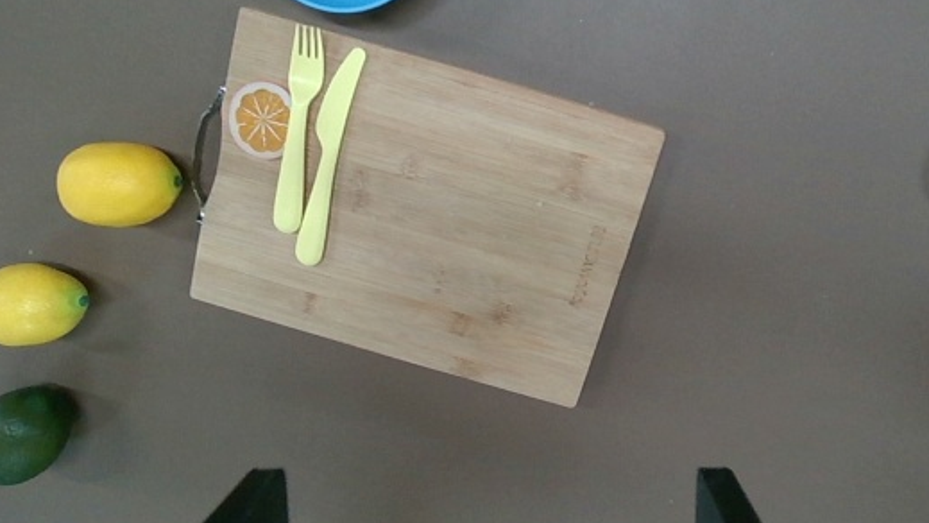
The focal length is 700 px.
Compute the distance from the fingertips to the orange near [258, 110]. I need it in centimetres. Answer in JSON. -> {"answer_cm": 44.2}
